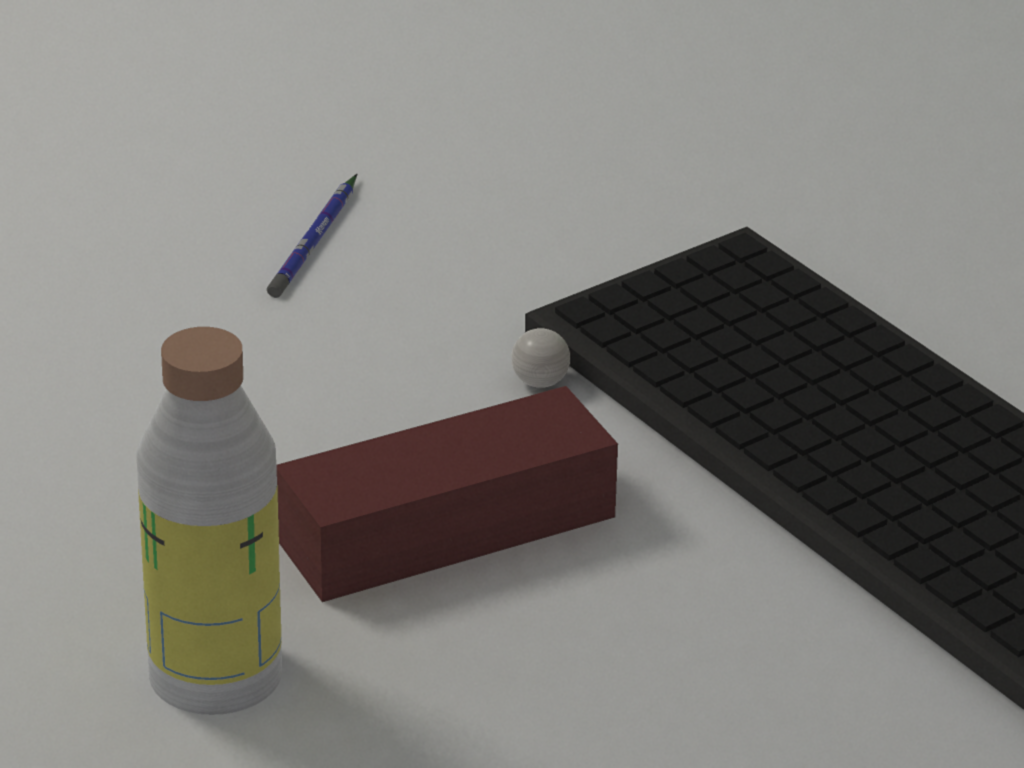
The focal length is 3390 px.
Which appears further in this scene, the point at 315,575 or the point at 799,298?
the point at 799,298

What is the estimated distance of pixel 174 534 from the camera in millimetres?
1264

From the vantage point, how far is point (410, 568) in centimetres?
138.2

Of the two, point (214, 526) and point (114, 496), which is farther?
point (114, 496)

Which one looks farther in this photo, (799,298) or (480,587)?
(799,298)

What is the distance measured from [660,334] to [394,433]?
160mm

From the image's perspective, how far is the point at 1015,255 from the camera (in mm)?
1596

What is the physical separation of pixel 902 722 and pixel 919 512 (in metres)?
0.116

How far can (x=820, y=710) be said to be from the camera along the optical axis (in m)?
1.319

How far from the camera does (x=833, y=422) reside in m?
1.451

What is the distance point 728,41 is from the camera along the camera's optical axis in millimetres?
1765

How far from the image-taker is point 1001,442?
1.440 metres

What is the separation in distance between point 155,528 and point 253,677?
78 mm

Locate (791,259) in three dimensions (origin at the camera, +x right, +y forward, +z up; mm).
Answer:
(129, 1564, 57)

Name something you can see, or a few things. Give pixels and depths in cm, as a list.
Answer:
- ball [540,358]: 148.2 cm
- keyboard [825,430]: 144.8 cm

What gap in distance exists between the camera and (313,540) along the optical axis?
1.360 m

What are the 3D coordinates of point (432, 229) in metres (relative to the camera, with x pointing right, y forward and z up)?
(-0.038, 1.607, 0.073)

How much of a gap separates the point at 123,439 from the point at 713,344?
0.862ft
